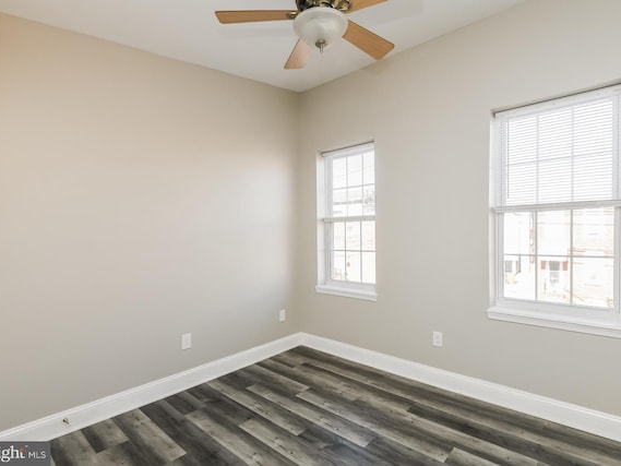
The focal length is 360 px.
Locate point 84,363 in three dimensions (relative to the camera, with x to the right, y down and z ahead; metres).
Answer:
(-1.62, 0.94, 2.66)

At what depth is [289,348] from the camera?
396 centimetres

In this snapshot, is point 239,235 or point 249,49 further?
point 239,235

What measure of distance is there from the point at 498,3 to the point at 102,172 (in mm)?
3048

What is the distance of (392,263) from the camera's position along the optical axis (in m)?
3.25

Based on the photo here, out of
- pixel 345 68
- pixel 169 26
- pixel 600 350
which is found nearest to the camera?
pixel 600 350

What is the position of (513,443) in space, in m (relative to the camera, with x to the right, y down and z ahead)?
(1.24, 1.29, 2.16)

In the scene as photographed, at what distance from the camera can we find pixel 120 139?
283 centimetres

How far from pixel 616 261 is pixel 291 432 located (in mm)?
2343

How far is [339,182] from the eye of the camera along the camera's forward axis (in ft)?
12.8

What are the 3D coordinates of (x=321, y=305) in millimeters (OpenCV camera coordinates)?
(122, 782, 3914)

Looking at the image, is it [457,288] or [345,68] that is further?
[345,68]

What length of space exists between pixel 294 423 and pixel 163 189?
2.09m

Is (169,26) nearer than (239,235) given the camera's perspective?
Yes

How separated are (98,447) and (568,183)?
11.4 feet

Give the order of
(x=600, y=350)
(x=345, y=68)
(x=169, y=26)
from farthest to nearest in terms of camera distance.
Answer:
1. (x=345, y=68)
2. (x=169, y=26)
3. (x=600, y=350)

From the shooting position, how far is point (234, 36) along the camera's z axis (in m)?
2.77

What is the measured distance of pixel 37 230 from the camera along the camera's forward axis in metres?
2.48

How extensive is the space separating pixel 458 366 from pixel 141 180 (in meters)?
2.93

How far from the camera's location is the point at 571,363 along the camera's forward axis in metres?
2.28

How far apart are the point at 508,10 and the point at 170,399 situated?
3859mm

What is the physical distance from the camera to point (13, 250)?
7.88 ft

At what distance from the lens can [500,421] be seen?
2.39 meters
